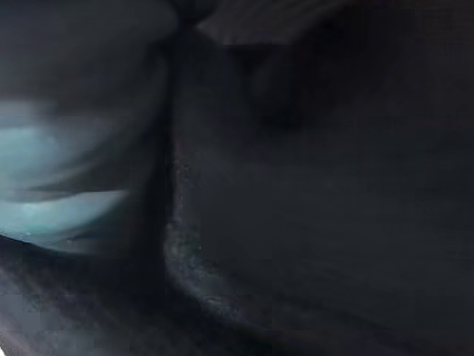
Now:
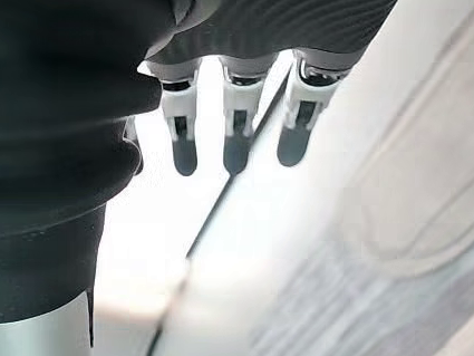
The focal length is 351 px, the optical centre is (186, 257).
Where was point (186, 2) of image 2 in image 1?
moved
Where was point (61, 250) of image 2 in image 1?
on the gripper
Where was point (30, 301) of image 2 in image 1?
on the gripper
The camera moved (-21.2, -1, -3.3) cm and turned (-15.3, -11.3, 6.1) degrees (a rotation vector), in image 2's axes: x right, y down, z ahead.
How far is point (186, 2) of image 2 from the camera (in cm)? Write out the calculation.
Match in image 1: it moved, so can't triangulate
Estimated depth ≈ 7.0 cm
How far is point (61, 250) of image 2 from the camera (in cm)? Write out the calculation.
Match in image 1: it moves with the camera, so can't triangulate
Estimated depth ≈ 5.8 cm
